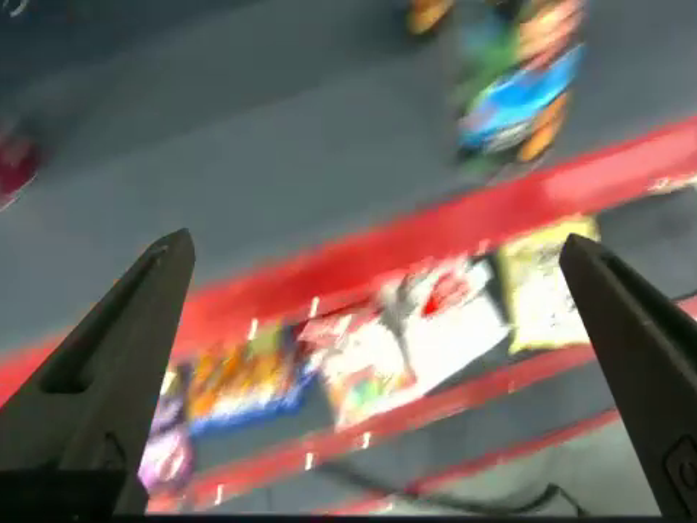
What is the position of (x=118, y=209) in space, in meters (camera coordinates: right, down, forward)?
(-0.162, -0.036, 0.334)

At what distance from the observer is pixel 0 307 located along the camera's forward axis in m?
0.306

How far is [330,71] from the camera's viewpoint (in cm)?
36.9

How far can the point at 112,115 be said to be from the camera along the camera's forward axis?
15.54 inches

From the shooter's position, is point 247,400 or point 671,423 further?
point 247,400

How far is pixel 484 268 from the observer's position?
2.289ft

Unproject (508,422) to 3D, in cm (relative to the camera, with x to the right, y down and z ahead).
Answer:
(32.9, 32.9, 97.0)

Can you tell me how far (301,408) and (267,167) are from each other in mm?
413

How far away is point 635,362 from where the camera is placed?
0.095 metres

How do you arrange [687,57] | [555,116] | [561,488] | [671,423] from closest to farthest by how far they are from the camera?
[671,423]
[555,116]
[687,57]
[561,488]

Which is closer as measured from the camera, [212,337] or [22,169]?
[212,337]

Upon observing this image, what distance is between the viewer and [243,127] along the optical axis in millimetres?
355

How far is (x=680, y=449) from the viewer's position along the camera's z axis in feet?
0.269

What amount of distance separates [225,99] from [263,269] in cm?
16.8

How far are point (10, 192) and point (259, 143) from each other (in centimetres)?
19.7

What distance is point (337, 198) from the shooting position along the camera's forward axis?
0.302 metres

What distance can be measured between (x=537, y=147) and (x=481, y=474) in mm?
932

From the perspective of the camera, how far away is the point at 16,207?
0.358 metres

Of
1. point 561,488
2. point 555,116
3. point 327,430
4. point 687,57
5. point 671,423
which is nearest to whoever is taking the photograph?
point 671,423

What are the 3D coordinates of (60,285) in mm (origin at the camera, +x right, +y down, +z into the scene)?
(-187, 16, 307)

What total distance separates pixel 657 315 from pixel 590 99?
0.817 feet

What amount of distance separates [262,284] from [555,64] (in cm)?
19.4

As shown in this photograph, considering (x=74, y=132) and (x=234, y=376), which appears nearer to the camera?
(x=74, y=132)
